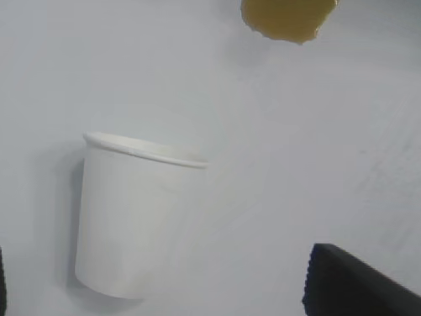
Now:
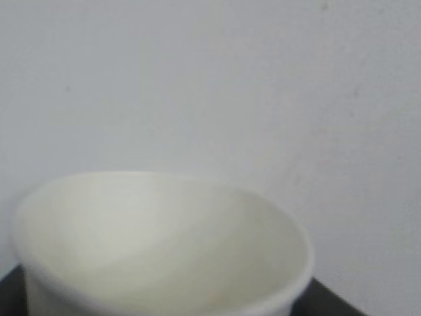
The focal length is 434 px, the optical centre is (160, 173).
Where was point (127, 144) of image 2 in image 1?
[145, 131]
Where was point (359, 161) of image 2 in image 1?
[247, 151]
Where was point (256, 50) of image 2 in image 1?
[210, 97]
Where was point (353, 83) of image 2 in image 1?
[248, 117]
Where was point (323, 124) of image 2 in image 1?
[234, 133]
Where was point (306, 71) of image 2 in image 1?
[230, 109]
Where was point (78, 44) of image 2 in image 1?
[129, 81]
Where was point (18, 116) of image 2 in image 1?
[93, 110]
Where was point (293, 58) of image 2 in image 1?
[225, 103]
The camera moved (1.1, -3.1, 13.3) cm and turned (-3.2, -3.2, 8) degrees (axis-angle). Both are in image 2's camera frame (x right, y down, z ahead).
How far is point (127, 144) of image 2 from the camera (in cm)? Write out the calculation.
Match in image 1: (145, 131)
Lens distortion: small
Without the rotation = (145, 131) rotated by (3.2, 3.2, -8) degrees = (162, 107)
Disparity in y = 107 - 144 = -37 px
Pixels from centre = 107 - 173 = -66 px
Depth = (focal length * move down - pixels from centre * move ahead) / disparity = (434 * (-3.1) - (-66) * 13.3) / (-37) = (-1345.4 - (-877.8)) / (-37) = -467.6 / (-37) = 12.6 cm
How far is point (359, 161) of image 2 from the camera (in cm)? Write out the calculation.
Match in image 1: (247, 151)
Lens distortion: small
Without the rotation = (247, 151) rotated by (3.2, 3.2, -8) degrees = (267, 112)
Disparity in x = 267 - 359 = -92 px
Pixels from centre = 267 - 160 = 107 px
Depth = (focal length * move right - pixels from centre * move ahead) / disparity = (434 * 1.1 - 107 * 13.3) / (-92) = (477.4 - 1423.1) / (-92) = -945.7 / (-92) = 10.3 cm
